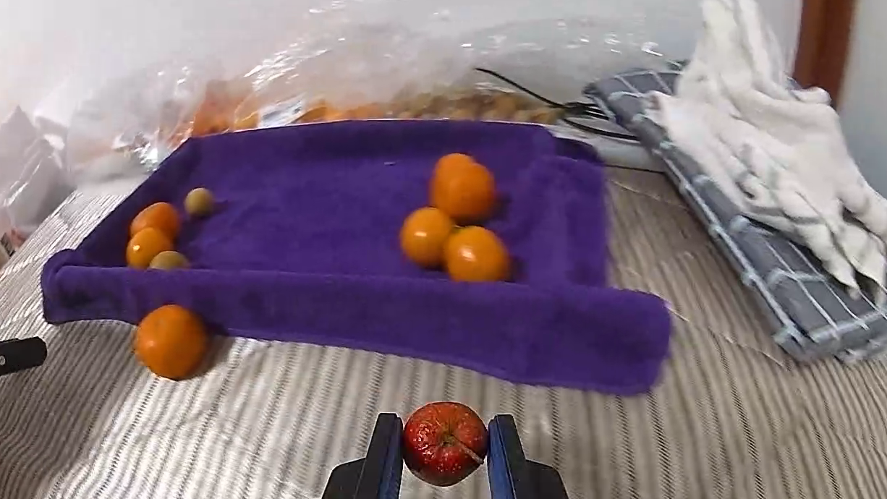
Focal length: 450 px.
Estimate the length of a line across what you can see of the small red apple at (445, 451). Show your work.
Actual span ≈ 2.2 cm
Edge pixels: (445, 401), (445, 486)
Span in the image = 486 - 401 = 85 px
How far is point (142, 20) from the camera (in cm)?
40.0
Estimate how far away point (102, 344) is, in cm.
22.3
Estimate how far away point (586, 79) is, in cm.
37.5
